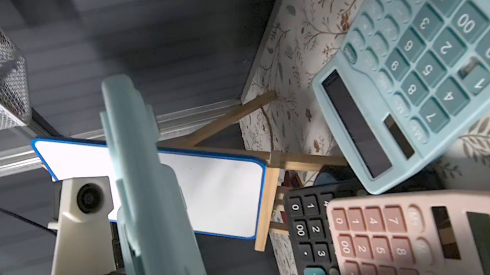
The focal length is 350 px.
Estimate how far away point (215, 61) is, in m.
0.665
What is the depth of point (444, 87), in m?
0.215
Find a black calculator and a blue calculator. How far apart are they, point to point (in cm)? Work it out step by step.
Black calculator: at (305, 200), depth ≈ 34.5 cm
Blue calculator: at (438, 50), depth ≈ 21.6 cm
Gap in the image plane ≈ 11.4 cm
Depth gap = 34.5 - 21.6 = 12.9 cm
Total distance = √(gap in the image plane² + depth gap²) = √(11.4² + 12.9²) = 17.2 cm
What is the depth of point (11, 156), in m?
0.822
